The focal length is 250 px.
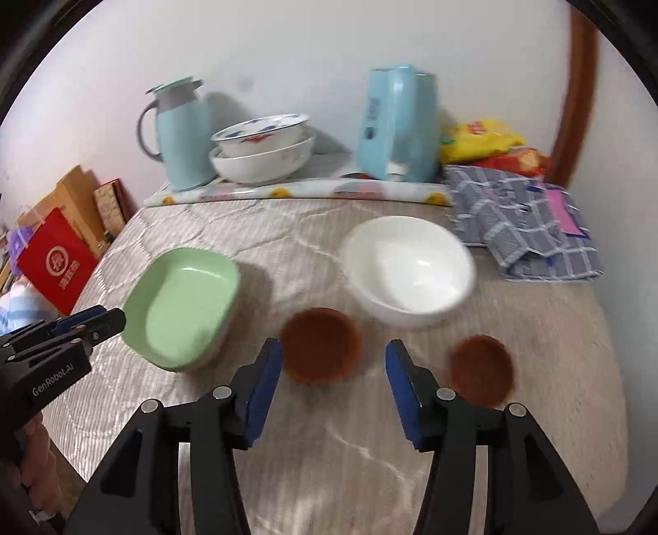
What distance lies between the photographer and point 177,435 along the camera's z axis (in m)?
0.061

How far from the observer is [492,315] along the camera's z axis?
246 millimetres

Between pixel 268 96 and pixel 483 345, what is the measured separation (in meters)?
0.572

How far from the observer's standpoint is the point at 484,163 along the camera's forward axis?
373 mm

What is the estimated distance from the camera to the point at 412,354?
22.7 centimetres

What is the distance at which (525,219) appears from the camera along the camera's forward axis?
0.959 ft

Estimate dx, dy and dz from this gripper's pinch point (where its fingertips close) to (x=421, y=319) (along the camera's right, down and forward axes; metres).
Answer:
(0.068, -0.005, 0.063)

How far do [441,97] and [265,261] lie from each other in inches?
18.60

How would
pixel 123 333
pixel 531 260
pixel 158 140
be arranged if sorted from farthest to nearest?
pixel 158 140, pixel 531 260, pixel 123 333

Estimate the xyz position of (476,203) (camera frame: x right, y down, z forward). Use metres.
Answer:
(0.187, -0.101, 0.284)

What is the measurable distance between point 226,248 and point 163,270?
0.317 ft

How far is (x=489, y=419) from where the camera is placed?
6.4 centimetres

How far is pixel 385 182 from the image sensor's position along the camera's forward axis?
1.196ft

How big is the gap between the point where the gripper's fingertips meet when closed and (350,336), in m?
0.088

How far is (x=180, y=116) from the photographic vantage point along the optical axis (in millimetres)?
339

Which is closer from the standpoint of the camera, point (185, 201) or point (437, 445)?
point (437, 445)

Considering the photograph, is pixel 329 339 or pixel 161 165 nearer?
pixel 329 339

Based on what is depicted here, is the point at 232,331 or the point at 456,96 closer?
the point at 232,331

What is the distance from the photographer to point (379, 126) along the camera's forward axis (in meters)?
0.339

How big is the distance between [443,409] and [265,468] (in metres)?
0.177

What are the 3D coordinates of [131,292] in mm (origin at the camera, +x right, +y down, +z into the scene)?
(-243, 15, 229)

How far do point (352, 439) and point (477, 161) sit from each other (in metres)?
0.481

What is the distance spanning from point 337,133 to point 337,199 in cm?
21.1

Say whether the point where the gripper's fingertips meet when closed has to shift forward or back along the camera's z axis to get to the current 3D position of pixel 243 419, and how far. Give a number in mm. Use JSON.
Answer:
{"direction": "back", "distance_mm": 62}

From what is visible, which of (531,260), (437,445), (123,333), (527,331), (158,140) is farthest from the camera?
(158,140)

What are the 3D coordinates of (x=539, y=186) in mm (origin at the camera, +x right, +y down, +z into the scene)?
(333, -152, 288)

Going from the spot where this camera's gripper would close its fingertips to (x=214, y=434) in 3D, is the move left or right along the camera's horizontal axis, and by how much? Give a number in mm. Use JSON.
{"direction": "left", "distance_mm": 35}
